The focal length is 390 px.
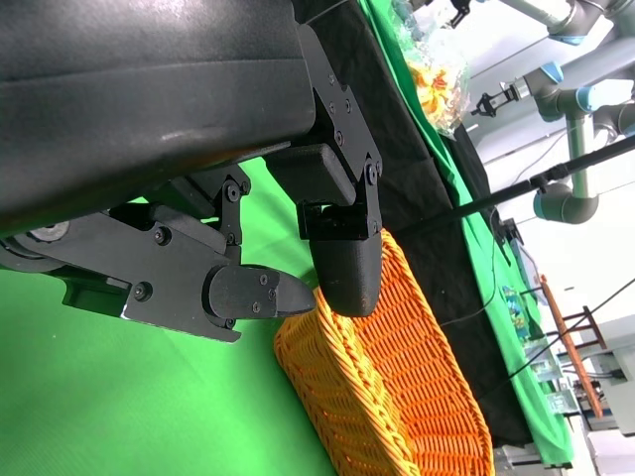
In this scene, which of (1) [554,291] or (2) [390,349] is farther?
(1) [554,291]

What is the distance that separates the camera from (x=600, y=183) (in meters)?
1.590

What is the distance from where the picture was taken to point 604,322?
4.687 ft

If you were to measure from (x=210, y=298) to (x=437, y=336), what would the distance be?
1.233ft

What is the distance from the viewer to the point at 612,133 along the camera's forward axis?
1.325 metres

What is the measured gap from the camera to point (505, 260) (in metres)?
1.132

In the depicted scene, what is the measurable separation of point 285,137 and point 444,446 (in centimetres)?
45.1

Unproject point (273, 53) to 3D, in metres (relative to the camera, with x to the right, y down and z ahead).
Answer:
(-0.010, -0.037, 0.077)

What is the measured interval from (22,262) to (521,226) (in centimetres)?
190.8

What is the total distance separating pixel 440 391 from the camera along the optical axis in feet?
1.426

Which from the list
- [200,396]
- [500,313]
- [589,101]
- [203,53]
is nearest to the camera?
[203,53]

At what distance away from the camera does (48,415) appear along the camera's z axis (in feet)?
0.595

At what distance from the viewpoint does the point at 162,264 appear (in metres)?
0.087

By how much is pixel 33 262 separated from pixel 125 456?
7.17 inches

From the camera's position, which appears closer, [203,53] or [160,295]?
[203,53]

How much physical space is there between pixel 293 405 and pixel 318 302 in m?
0.108

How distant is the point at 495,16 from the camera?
1.418 metres

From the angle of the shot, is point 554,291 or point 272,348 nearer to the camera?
point 272,348

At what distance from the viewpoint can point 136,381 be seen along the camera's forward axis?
221 mm

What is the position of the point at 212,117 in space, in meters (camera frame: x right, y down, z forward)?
(-0.019, -0.020, 0.065)

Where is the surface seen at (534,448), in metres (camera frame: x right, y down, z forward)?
(0.492, 0.494, 0.898)

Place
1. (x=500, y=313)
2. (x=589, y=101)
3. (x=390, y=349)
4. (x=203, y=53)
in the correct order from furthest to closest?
(x=589, y=101) > (x=500, y=313) > (x=390, y=349) > (x=203, y=53)

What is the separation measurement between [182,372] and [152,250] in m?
0.190
